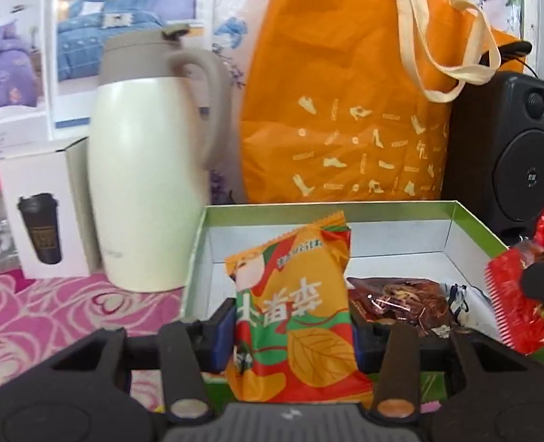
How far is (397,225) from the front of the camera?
354 millimetres

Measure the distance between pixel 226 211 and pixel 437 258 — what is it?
0.24 metres

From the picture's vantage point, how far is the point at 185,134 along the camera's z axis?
0.31 meters

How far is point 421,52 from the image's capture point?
0.30 m

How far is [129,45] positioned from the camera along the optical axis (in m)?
0.27

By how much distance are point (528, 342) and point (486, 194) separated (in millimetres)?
250

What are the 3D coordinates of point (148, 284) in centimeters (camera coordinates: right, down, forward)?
(-11.9, 6.0, 32.0)

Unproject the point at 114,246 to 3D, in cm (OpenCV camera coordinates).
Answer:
(-15.2, 2.4, 31.6)

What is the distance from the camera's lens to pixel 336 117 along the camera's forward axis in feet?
1.14

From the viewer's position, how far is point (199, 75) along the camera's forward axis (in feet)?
1.21

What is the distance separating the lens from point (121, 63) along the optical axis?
0.902 ft

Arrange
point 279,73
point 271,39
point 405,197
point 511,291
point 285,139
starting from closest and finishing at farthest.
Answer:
point 511,291, point 271,39, point 279,73, point 285,139, point 405,197

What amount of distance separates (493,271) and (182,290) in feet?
0.88

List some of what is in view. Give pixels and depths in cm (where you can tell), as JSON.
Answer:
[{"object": "cream thermos jug", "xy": [146, 160], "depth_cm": 29.6}, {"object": "green-rimmed box", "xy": [331, 208]}, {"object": "black speaker", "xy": [505, 151], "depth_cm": 31.3}, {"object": "orange tote bag", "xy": [358, 94], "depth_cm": 34.4}, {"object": "white cup carton", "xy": [47, 218], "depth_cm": 31.4}, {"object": "brown snack packet", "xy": [401, 298], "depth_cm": 28.4}]

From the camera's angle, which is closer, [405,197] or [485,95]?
[485,95]

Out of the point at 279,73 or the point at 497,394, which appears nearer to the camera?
the point at 497,394

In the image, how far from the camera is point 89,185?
316 millimetres

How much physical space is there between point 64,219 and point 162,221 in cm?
11.5
